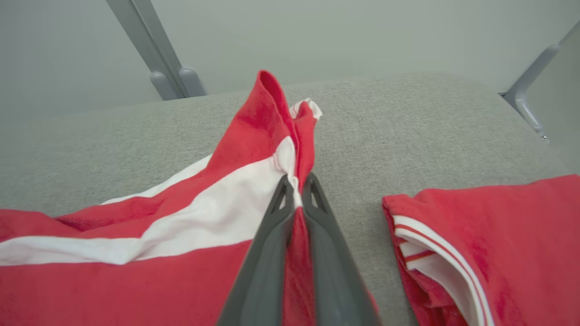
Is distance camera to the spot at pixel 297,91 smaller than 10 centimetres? no
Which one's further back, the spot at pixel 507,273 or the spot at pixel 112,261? The spot at pixel 112,261, I'd say.
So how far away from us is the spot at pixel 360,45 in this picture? Approximately 51.3 centimetres.
